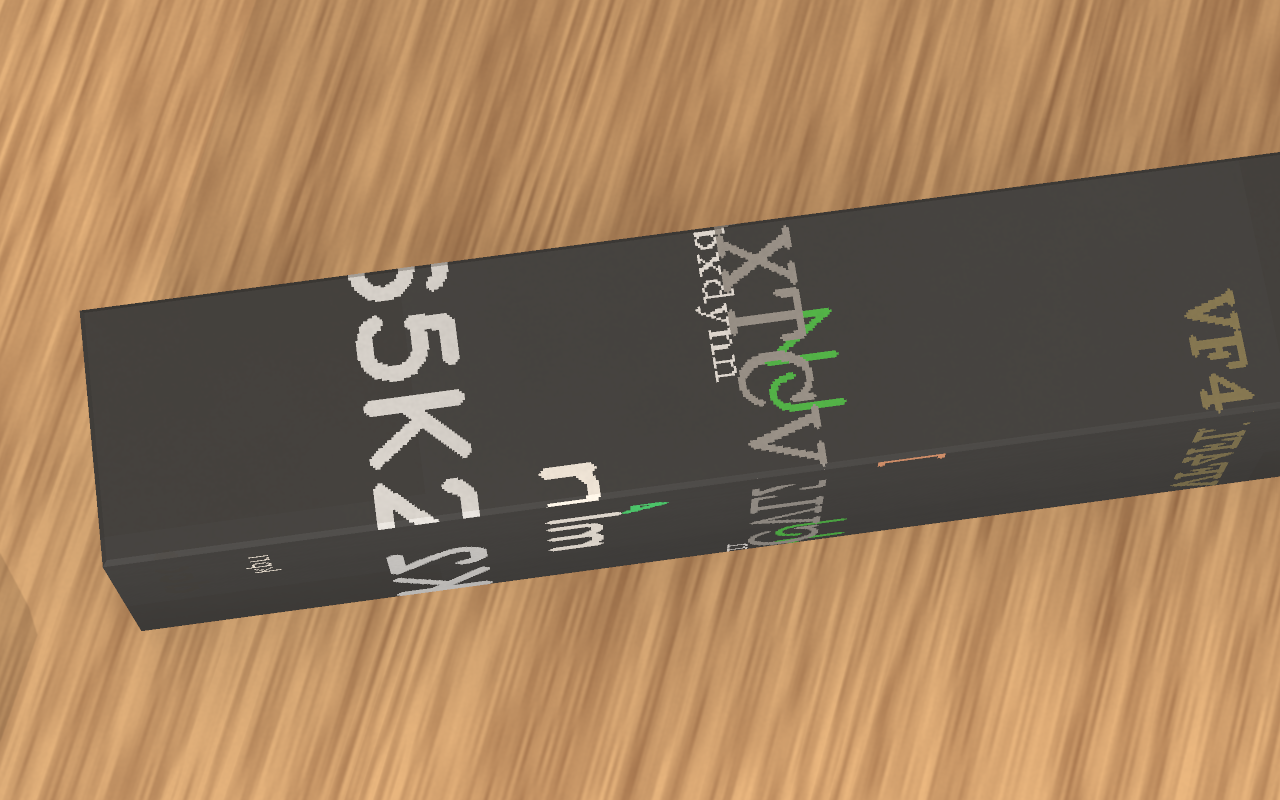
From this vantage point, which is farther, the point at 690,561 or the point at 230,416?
the point at 690,561

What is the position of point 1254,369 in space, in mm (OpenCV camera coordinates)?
(95, -5, 508)

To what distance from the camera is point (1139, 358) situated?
50.8 centimetres

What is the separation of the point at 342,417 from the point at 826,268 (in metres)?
0.08

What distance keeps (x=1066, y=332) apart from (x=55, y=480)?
169mm

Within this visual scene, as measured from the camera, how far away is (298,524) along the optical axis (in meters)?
0.50

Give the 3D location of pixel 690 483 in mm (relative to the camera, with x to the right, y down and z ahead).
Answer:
(8, 13, 503)

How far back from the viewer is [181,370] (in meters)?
0.51

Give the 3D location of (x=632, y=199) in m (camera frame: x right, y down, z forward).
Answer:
(-0.001, -0.034, 0.561)

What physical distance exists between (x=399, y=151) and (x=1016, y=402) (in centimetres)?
12.3

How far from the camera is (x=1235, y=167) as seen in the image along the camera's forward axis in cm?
51.8

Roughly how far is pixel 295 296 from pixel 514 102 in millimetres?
72

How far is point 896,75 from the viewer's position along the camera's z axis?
568mm

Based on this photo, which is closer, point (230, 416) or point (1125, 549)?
point (230, 416)

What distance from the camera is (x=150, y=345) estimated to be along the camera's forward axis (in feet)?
1.67

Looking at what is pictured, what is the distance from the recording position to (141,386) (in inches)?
20.00

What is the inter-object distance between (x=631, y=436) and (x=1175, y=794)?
10.7cm

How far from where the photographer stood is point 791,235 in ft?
1.69

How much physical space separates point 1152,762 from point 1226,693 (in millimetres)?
17

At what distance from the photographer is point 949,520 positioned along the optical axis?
541 millimetres
